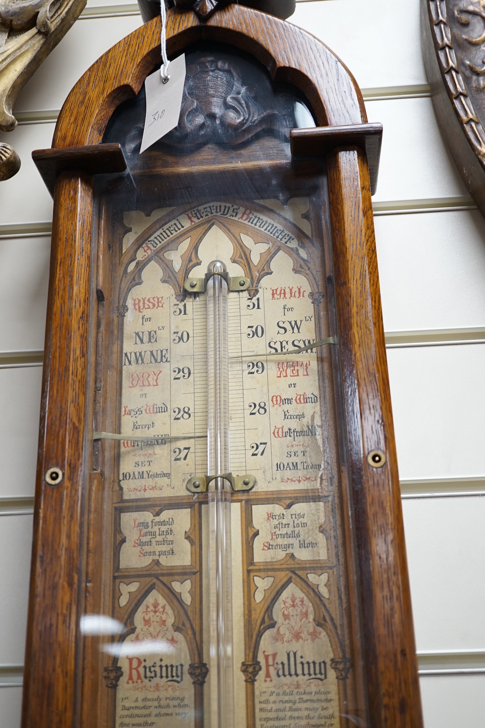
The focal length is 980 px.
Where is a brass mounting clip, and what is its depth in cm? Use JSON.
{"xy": [227, 476], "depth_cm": 58.9}
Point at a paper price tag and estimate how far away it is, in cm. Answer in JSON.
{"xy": [163, 102], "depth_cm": 64.0}
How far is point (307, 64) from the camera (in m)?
0.633
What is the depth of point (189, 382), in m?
0.609
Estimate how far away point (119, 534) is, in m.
0.581
